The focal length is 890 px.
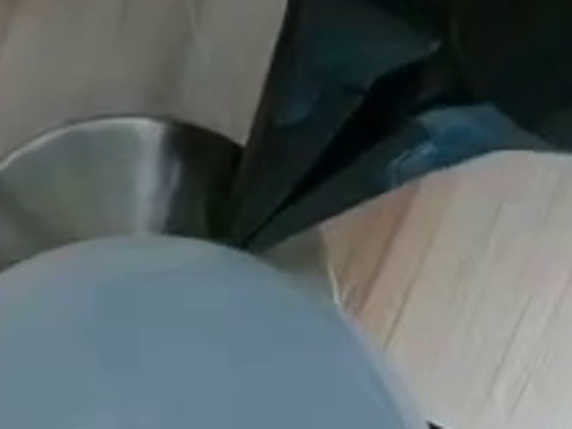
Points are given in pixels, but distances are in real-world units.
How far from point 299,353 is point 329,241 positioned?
14.1 centimetres

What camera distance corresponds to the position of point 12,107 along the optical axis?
20.2cm

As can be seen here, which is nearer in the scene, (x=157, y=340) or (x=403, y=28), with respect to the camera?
(x=157, y=340)

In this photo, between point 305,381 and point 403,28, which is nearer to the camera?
point 305,381

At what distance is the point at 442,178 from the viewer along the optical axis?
230 mm

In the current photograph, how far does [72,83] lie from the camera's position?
20.6 centimetres

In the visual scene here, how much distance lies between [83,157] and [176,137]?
2.2 cm

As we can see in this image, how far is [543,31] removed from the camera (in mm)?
86

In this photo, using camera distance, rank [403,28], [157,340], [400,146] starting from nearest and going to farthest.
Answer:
[157,340], [403,28], [400,146]

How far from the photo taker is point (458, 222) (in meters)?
0.231

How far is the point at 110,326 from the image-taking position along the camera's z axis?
0.079 metres

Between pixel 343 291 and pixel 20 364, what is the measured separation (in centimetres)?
15.3

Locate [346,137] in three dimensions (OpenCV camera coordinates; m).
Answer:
(0.010, -0.013, 0.166)

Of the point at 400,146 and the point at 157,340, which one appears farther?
the point at 400,146

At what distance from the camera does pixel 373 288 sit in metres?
0.226

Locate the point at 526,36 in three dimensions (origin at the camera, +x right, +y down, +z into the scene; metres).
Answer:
(0.020, -0.015, 0.088)

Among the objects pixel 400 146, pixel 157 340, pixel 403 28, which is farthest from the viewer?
pixel 400 146

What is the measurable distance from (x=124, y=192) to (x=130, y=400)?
0.447ft

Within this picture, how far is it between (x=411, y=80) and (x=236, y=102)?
0.224 ft

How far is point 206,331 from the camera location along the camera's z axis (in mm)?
80

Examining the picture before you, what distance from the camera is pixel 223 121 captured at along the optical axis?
0.215m

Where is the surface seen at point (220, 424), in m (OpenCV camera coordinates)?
(-0.006, 0.018, 0.076)
